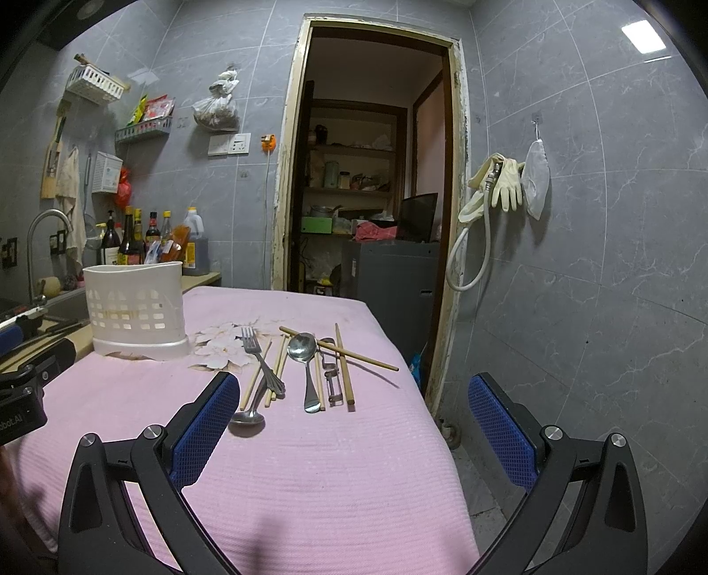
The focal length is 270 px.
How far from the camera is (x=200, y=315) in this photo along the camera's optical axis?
1.592 ft

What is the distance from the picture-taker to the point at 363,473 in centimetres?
17.7

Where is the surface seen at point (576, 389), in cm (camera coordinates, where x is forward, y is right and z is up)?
(51.0, 60.4, -25.1)

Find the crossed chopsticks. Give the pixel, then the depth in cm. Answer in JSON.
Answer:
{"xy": [338, 349], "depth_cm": 35.4}

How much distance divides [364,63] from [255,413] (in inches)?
93.65

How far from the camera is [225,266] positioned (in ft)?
3.146

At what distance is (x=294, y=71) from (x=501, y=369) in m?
1.426

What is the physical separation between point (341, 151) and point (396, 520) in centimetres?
239.5

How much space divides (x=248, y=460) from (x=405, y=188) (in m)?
2.240

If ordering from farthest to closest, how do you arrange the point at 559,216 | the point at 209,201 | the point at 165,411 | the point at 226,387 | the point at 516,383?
the point at 209,201 > the point at 516,383 > the point at 559,216 > the point at 165,411 > the point at 226,387

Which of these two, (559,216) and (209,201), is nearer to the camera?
(559,216)

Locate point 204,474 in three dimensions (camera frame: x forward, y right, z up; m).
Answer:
(0.150, -0.111, -0.135)

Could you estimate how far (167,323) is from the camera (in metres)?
0.305

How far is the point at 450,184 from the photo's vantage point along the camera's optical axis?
1056 mm

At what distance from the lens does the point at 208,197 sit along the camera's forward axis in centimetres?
88.8

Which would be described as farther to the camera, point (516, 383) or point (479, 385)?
point (516, 383)

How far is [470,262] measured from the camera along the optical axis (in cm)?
104.4

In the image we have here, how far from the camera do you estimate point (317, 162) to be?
6.904ft
